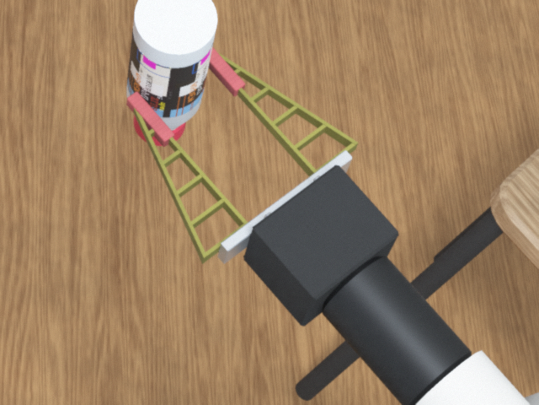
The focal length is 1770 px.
**Question:** How much deeper does pixel <369, 176> sit in the image than pixel <194, 8> (feet)?
**Answer:** 5.6 feet

**Question:** Pixel <92, 192> closer than the bottle at <171, 58>?
**Answer:** No

**Question:** Depth of pixel <364, 29> from the viewer (feet)?
**Answer:** 9.2 feet

